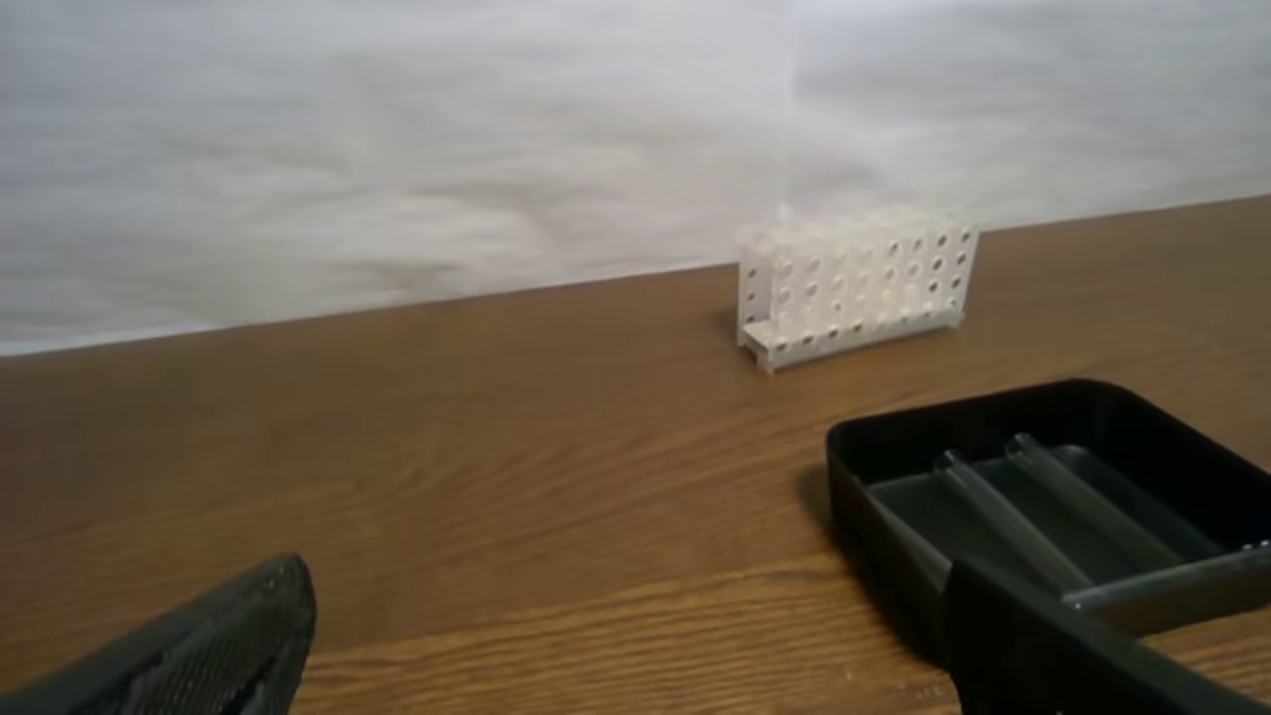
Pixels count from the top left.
1. Based on this photo, what's the distance between the rack at (x=858, y=288) and the tray at (x=874, y=447)? Answer in cm. Just the number.
16.6
2. The rack width? Answer in cm. Just the number.
9.8
3. How far into the scene is the tray, counting from the camera? Answer in cm. Just the number.
35.4
